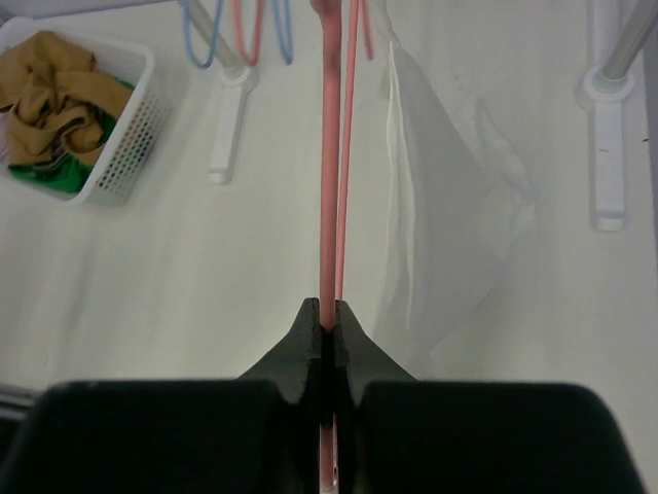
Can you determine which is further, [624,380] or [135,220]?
[135,220]

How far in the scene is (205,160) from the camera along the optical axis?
2.070 ft

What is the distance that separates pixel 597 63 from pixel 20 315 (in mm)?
922

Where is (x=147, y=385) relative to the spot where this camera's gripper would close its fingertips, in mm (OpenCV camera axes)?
(-14, -8, -115)

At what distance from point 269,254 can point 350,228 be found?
0.389 feet

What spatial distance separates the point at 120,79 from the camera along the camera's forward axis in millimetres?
669

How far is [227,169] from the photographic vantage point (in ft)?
1.96

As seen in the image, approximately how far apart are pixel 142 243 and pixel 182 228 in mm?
72

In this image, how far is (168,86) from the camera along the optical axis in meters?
0.69

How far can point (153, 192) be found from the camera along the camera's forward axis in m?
0.64

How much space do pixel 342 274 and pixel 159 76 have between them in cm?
48.9

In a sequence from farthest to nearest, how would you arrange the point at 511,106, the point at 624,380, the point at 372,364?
the point at 511,106 → the point at 624,380 → the point at 372,364

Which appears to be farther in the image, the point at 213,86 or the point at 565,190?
the point at 213,86

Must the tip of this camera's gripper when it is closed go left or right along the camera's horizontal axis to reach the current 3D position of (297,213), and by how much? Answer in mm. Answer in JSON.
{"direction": "left", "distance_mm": 48}

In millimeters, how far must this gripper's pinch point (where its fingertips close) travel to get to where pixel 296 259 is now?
407

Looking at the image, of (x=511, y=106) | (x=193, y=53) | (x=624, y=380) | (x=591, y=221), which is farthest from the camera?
(x=193, y=53)

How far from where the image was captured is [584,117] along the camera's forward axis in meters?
0.50

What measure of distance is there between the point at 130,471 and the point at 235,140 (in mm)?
629

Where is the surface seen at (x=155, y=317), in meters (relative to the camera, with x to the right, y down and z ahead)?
(-0.260, 0.096, 0.587)

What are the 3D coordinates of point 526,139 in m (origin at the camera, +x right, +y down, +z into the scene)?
(0.249, -0.144, 0.514)

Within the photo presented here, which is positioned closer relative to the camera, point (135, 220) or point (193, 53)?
point (135, 220)

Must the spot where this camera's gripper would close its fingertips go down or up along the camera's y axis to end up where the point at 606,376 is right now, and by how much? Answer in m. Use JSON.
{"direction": "down", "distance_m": 0.117}

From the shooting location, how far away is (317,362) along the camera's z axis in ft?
0.28

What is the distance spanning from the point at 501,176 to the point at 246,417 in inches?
21.19

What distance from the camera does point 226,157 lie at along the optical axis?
1.966 ft

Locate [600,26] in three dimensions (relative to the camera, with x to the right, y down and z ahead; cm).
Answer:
(34.2, -28.7, 50.8)

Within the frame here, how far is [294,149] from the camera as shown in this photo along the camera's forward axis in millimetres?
595
